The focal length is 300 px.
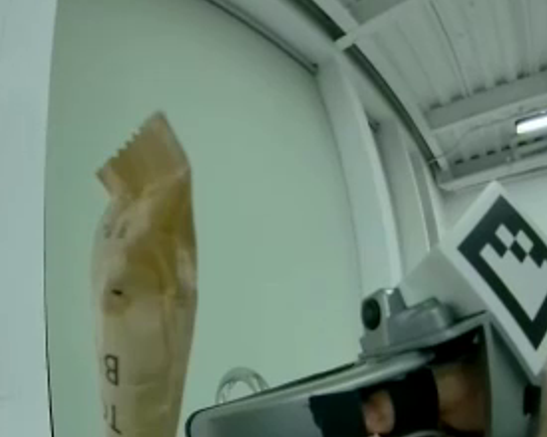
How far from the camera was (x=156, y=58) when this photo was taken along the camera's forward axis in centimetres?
88.9

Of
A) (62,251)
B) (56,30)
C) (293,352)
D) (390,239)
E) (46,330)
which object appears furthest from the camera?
(390,239)

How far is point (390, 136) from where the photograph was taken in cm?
274.7

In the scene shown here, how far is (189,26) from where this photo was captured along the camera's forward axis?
44.58 inches

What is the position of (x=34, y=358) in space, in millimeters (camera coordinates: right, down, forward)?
(-285, 167, 260)

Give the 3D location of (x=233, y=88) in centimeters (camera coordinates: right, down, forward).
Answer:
(-12.3, -49.8, 118.2)

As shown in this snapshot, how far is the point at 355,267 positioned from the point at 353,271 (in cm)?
4.4

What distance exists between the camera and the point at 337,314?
4.243ft

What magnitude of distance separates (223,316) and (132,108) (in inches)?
23.46

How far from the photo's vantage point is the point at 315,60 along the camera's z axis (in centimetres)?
205.5

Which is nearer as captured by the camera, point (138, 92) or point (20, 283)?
point (20, 283)

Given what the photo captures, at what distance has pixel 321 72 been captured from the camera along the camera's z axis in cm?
205.5

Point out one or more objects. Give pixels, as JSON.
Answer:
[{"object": "brown paper packet", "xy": [146, 308]}]

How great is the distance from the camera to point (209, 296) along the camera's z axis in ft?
2.38

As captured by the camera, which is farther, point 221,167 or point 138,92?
point 221,167

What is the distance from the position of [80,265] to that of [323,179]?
124.2 centimetres

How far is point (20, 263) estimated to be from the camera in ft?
0.94

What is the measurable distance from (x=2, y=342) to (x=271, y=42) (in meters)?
1.91
